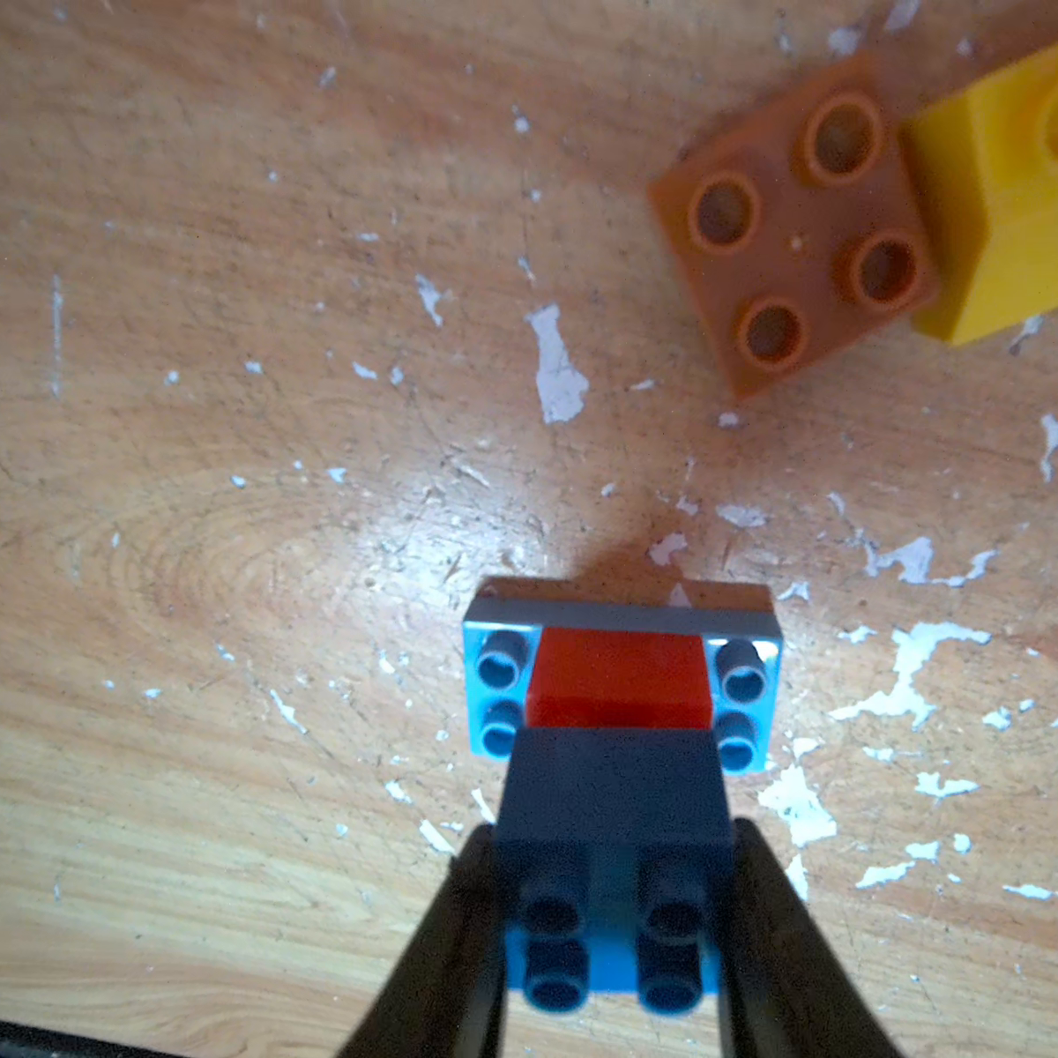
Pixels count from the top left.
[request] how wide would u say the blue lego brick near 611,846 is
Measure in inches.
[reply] Around 1.2 inches across.
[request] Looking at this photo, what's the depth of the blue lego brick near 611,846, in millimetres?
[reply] Roughly 77 millimetres.
